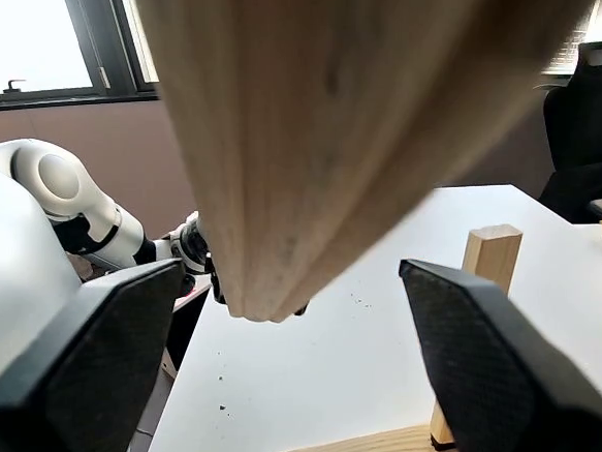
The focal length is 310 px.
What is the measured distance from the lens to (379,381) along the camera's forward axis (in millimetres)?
378

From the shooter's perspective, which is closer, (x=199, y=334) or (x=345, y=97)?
(x=345, y=97)

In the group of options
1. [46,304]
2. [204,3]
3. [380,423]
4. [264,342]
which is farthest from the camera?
[264,342]

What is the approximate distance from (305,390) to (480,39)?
1.294 ft

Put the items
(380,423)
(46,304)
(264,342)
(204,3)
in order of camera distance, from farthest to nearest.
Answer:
(264,342) > (380,423) > (46,304) > (204,3)

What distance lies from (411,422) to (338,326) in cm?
16.1

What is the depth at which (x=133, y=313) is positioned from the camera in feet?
0.233

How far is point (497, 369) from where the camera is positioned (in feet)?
0.190

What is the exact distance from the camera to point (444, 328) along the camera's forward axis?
0.248 ft

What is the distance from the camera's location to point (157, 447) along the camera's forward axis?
33.0 cm

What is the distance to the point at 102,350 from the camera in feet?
0.197

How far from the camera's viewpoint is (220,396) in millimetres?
377

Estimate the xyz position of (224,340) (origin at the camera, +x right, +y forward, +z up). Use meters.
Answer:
(-0.113, 0.455, -0.170)

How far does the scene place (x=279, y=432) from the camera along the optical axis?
1.093 ft

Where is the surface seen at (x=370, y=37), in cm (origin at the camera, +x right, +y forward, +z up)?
(1.3, 6.3, 3.6)

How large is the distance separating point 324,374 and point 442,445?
150mm

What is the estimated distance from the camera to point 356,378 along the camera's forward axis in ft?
1.258

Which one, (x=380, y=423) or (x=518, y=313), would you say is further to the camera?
(x=380, y=423)

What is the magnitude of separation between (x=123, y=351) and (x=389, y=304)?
47.3 cm

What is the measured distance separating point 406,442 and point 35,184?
0.434 metres

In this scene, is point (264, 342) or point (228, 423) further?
point (264, 342)

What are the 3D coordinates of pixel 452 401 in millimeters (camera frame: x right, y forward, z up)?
(36, 71, -41)

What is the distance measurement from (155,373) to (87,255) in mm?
338
